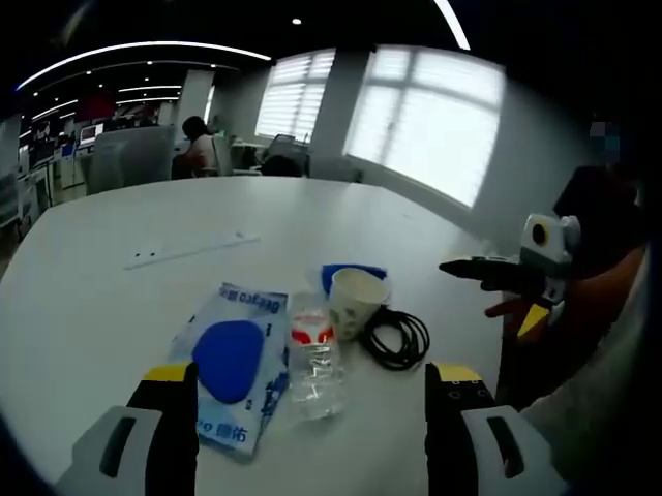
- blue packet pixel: column 234, row 357
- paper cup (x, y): column 356, row 301
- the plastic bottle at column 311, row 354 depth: 20.8 cm
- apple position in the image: not in the image
